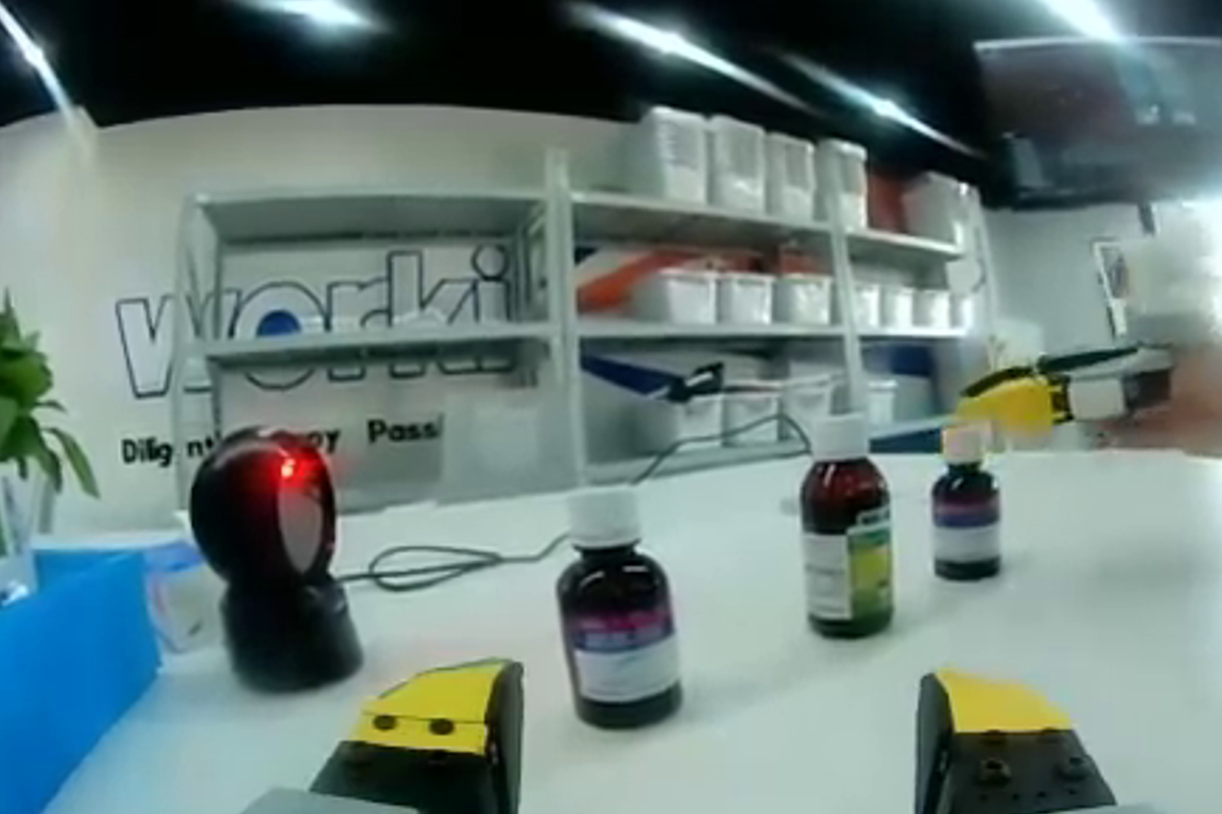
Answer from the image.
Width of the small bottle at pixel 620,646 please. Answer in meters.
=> 0.04m
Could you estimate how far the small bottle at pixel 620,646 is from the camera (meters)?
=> 0.22m
